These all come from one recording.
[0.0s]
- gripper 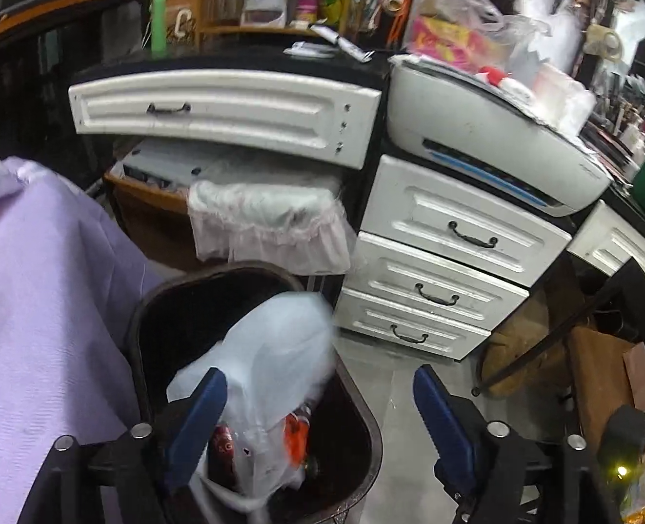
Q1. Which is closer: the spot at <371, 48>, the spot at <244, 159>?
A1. Pretty sure it's the spot at <371, 48>.

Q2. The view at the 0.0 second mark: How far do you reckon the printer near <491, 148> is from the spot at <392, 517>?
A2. About 84.3 cm, straight-line.

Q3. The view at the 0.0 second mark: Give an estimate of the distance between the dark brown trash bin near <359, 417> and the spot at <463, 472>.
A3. Close to 21.1 cm.

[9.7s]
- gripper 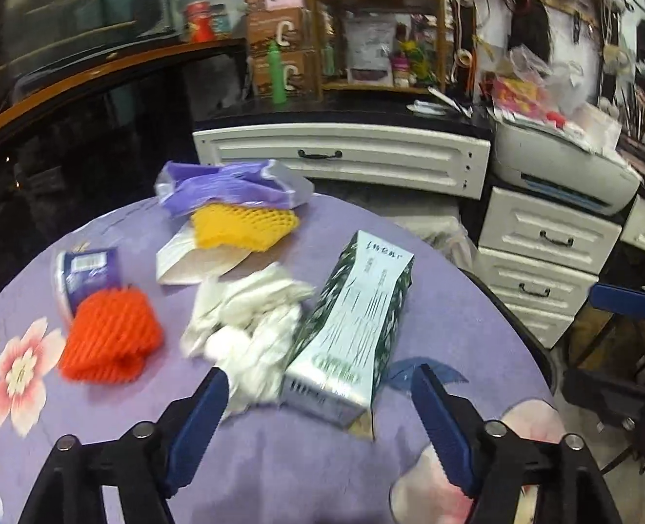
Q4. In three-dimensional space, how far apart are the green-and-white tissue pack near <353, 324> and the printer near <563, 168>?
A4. Around 64.1 cm, point to point.

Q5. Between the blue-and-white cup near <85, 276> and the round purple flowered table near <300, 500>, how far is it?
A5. Around 22.2 cm.

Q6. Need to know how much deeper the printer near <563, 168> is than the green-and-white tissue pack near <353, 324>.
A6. About 31.4 cm.

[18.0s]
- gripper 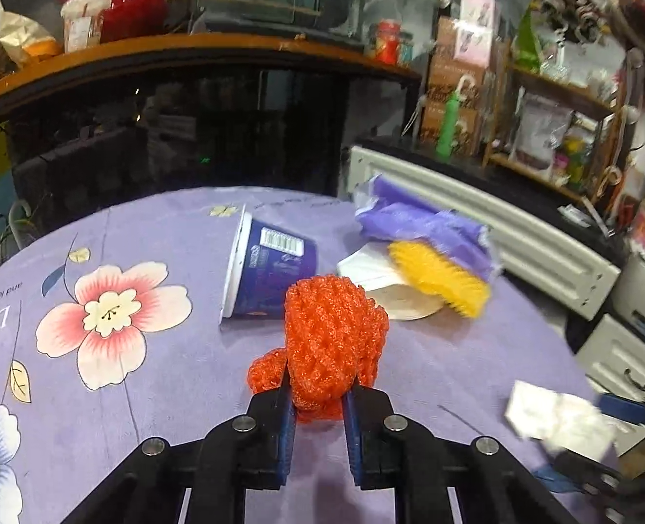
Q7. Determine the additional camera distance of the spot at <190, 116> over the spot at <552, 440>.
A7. The spot at <190, 116> is 134.3 cm farther back.

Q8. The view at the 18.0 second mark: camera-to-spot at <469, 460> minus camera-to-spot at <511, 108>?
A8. Roughly -66.3 cm.

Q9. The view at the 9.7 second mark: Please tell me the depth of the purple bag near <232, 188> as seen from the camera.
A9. 26.9 cm, roughly.

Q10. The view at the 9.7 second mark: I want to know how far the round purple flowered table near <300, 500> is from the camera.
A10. 12.1 cm from the camera.

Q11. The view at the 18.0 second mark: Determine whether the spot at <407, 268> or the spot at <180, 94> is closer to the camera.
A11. Going with the spot at <407, 268>.

